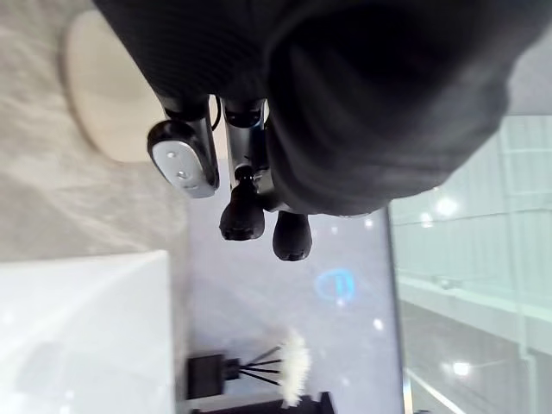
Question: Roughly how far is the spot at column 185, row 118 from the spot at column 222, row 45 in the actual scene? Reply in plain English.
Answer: Straight line: 2.8 cm.

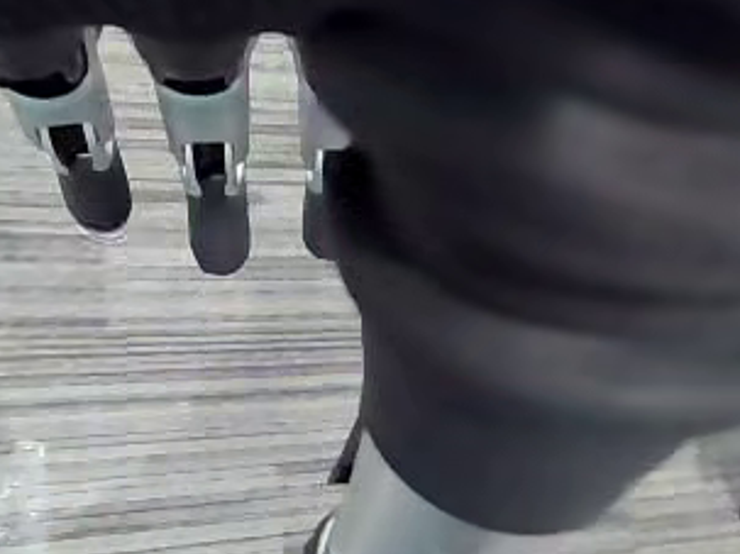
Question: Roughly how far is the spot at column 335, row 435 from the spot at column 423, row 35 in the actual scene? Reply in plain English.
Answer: Straight line: 56.1 cm.

